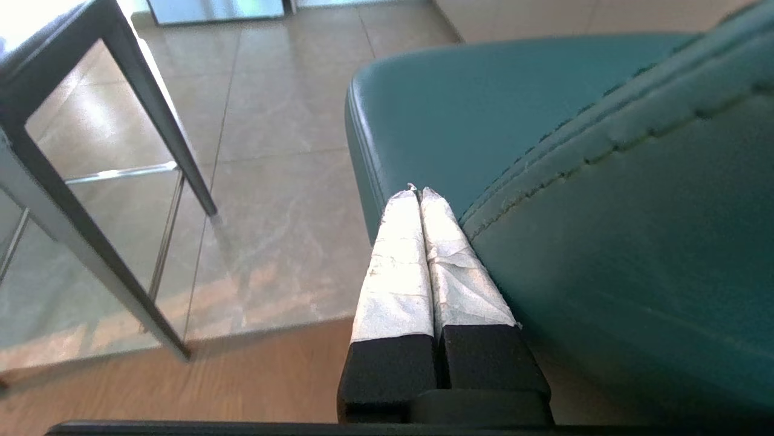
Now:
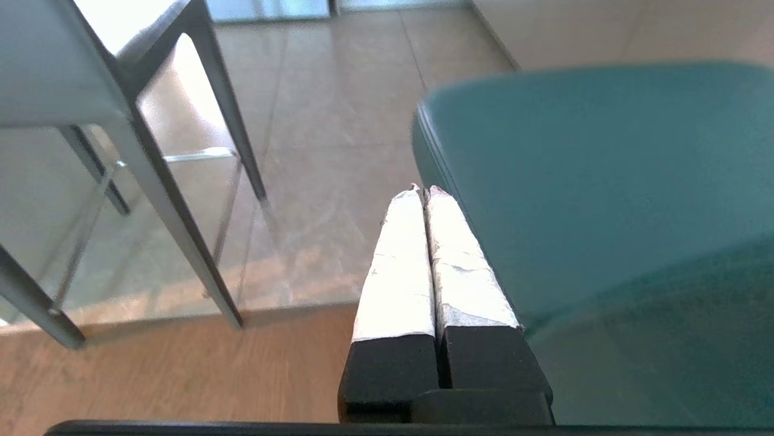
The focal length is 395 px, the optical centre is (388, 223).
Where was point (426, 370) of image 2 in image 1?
on the gripper
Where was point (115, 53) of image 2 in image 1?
out of view
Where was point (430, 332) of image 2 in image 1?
on the gripper
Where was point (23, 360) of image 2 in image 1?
out of view
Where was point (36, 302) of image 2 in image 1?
out of view
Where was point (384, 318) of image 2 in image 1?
on the gripper
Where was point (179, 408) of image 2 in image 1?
out of view
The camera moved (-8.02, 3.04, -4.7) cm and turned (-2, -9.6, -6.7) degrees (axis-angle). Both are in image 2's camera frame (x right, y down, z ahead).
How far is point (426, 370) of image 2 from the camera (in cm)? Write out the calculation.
In image 1: it moves with the camera, so can't triangulate
Depth ≈ 7.1 cm
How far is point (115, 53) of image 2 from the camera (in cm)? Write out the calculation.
In image 1: out of view, so can't triangulate
Depth ≈ 49.2 cm
